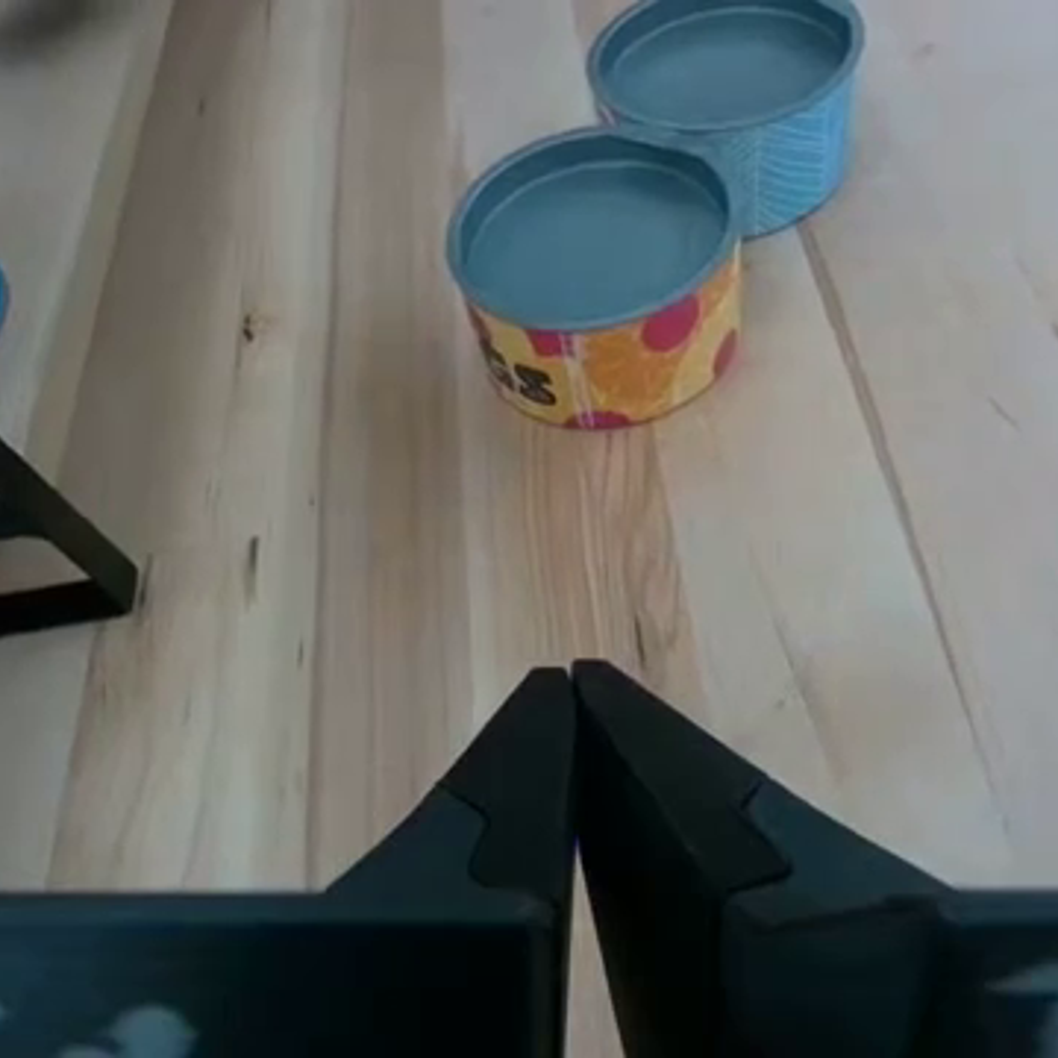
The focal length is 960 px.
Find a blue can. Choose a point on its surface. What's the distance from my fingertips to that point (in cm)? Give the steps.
Where the fingertips would meet: at (564, 706), depth ≈ 11.0 cm
Blue can: at (718, 72), depth ≈ 23.5 cm
Ahead = object depth - fingertip depth = 23.5 - 11.0 = 12.5 cm
Right of the fingertips ≈ 5.0 cm
Down from the fingertips ≈ -13.5 cm
Distance = sqrt(ahead^2 + right^2 + down^2) = sqrt(12.5^2 + 5.0^2 + (-13.5)^2) = 19.1 cm
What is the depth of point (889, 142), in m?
0.247
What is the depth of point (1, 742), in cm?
20.8
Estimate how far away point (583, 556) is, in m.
0.200
